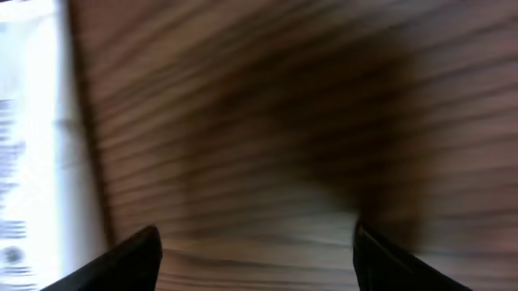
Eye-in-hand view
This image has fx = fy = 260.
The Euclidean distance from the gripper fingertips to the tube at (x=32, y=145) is 11.1 cm.
